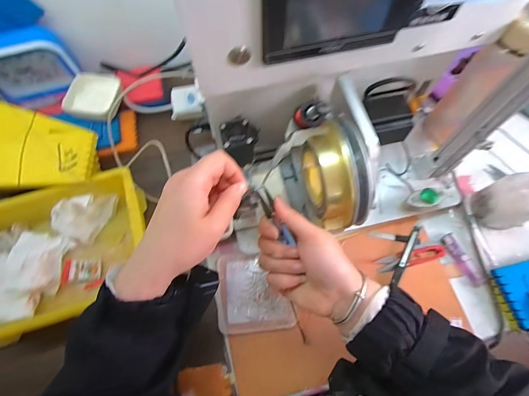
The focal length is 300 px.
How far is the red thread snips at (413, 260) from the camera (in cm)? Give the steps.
Edge pixels: (379, 267), (444, 248)
Real span ≈ 10.1 cm
Apparent span = √((444 − 379)² + (267 − 248)²) = 68 px
Depth = focal length × real span ÷ apparent span = 300 × 10.1 ÷ 68 = 44.6 cm
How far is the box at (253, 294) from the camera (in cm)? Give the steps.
Edge pixels: (217, 311), (294, 312)
Real span ≈ 10.9 cm
Apparent span = √((294 − 217)² + (312 − 311)²) = 77 px
Depth = focal length × real span ÷ apparent span = 300 × 10.9 ÷ 77 = 42.5 cm
